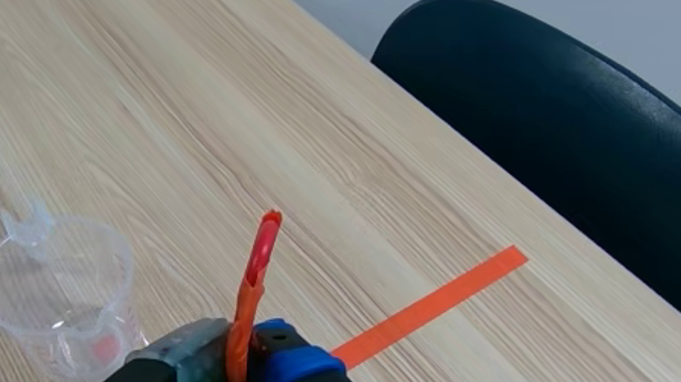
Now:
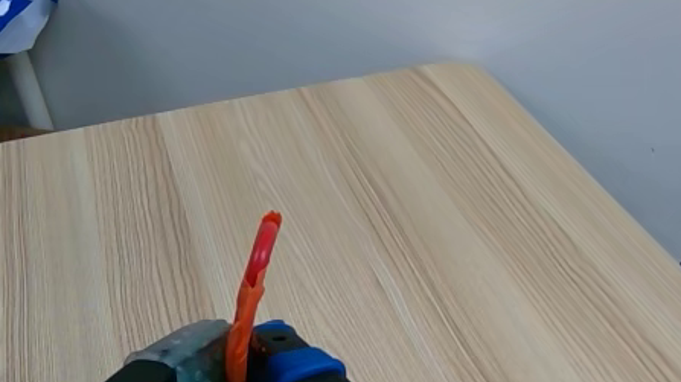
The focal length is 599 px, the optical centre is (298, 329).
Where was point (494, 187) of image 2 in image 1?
[218, 23]
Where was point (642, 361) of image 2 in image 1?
[339, 128]
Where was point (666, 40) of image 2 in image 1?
out of view
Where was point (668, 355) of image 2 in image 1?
[358, 121]
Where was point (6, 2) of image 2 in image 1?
out of view
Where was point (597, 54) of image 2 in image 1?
out of view
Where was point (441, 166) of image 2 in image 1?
[171, 12]
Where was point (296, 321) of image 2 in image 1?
[56, 147]
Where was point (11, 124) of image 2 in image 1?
out of view
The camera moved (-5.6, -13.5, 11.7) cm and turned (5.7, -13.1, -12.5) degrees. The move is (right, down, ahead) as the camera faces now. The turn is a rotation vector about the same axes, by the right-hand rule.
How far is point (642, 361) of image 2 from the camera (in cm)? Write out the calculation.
Match in image 1: (339, 128)
Lens distortion: small
Without the rotation = (339, 128) rotated by (-5.7, 13.1, 12.5) degrees = (515, 213)
Disparity in y = 213 − 361 = -148 px
Pixels from centre = 213 − 329 = -116 px
Depth = (focal length × move down − pixels from centre × move ahead) / disparity = (599 × (-13.5) − (-116) × 11.7) / (-148) = (-8086.5 − (-1357.2)) / (-148) = -6729.3 / (-148) = 45.5 cm
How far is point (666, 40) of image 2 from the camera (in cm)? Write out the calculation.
Match in image 1: out of view, so can't triangulate
Estimated depth ≈ 63.9 cm
